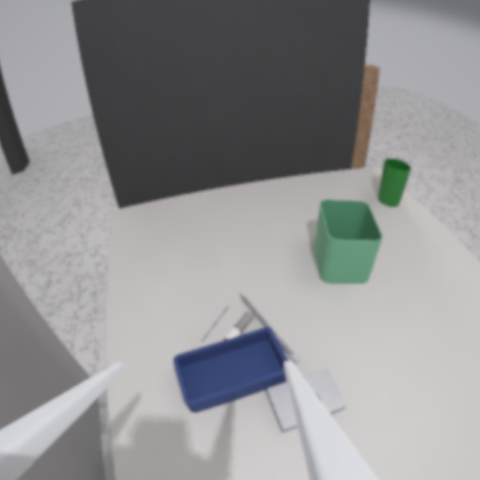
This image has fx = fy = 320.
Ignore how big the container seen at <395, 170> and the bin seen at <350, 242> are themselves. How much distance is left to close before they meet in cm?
15.7 cm.
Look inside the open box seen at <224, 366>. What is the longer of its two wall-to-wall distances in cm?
11.7 cm.
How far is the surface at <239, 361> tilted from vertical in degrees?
90 degrees.
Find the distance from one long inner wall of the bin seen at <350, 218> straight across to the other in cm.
7.9 cm.
